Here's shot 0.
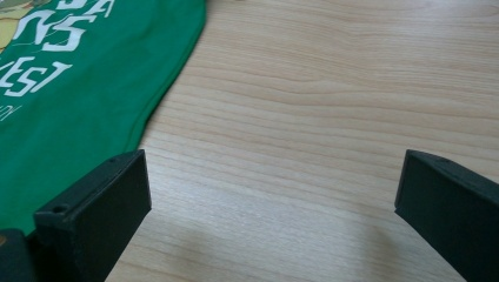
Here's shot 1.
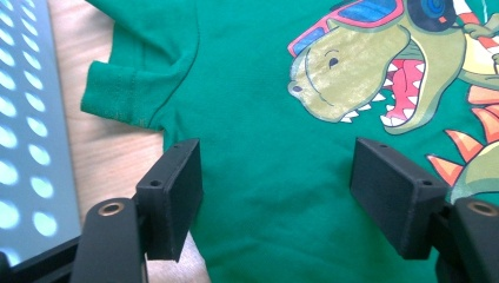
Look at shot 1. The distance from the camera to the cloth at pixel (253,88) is 0.129 m.
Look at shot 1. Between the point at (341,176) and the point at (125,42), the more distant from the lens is the point at (125,42).
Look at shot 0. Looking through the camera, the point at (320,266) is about 0.099 m away.
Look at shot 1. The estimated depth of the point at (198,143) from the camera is 0.093 m.
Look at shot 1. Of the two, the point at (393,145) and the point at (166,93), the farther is the point at (166,93).
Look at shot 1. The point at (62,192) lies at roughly 0.104 m from the camera.
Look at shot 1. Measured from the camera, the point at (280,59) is 0.135 m away.
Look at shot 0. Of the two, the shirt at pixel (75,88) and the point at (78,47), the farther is the point at (78,47).
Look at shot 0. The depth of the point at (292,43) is 0.171 m.
